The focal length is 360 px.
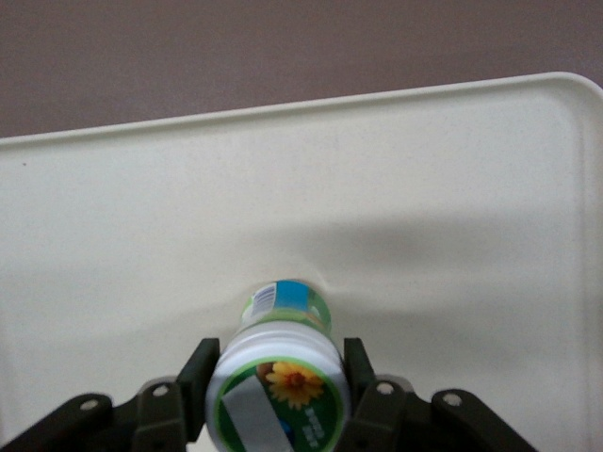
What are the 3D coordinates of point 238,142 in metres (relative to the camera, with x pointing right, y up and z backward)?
(-0.038, 0.048, -0.207)

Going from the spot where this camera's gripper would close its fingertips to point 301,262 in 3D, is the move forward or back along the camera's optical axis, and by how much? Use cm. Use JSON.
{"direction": "forward", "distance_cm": 6.0}

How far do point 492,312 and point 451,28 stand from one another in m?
0.165

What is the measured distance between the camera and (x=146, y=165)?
0.687ft

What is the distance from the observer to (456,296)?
8.47 inches

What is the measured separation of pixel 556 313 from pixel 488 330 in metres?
0.041

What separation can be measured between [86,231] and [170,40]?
121 mm

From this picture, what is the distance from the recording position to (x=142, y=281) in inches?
8.54

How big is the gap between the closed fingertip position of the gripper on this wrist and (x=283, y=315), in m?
0.015

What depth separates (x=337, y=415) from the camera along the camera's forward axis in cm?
13.0

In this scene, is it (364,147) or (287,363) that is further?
(364,147)

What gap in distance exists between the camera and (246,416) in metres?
0.129

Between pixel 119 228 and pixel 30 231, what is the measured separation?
0.177ft

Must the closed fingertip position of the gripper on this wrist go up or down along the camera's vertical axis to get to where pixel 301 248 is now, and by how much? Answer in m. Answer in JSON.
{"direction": "up", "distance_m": 0.041}

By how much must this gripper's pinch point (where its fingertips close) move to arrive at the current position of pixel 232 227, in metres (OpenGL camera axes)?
(-0.033, 0.053, -0.058)

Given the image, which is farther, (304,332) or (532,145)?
(532,145)

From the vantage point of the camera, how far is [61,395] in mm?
226

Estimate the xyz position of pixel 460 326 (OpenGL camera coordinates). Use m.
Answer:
(0.093, -0.060, -0.217)

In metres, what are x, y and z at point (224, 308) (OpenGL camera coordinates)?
(-0.049, -0.049, -0.218)

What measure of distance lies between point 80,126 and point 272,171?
115 mm

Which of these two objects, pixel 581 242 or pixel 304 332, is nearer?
pixel 304 332

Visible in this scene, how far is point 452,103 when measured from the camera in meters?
0.203

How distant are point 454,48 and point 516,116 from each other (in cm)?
5.2

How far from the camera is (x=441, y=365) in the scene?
22.0 cm

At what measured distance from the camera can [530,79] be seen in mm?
198
